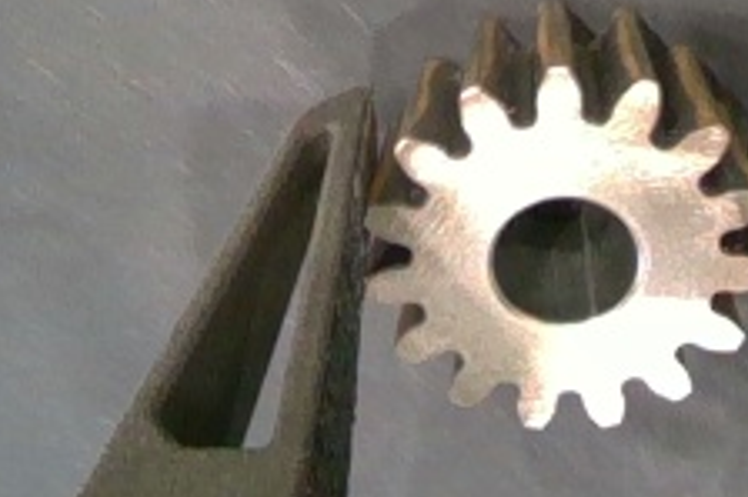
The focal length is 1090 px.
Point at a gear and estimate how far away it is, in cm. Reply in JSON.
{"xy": [562, 185], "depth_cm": 11.4}
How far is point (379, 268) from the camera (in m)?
0.119
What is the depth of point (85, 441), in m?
0.155
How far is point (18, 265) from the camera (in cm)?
14.2
